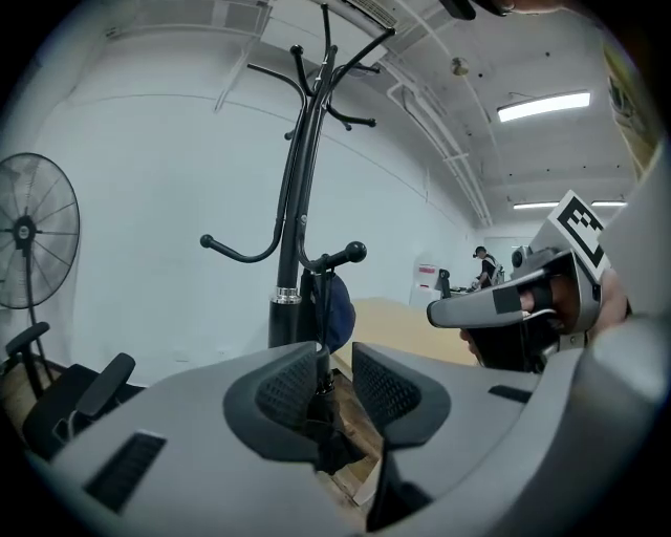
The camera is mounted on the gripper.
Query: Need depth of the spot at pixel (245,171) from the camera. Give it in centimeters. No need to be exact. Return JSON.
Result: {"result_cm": 96}
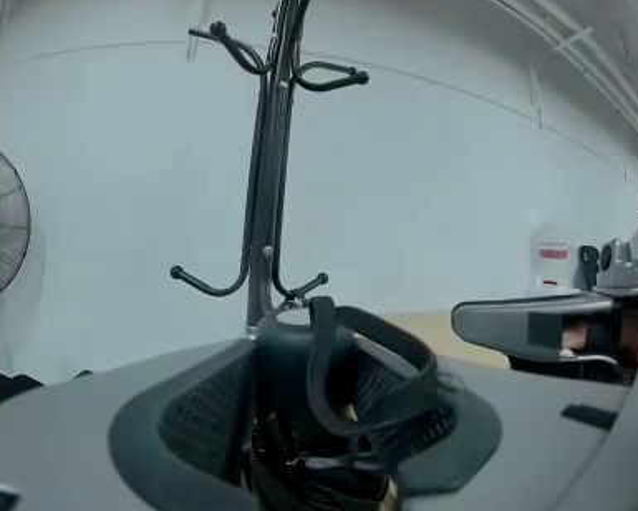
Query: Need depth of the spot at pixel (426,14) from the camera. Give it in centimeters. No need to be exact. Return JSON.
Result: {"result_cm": 141}
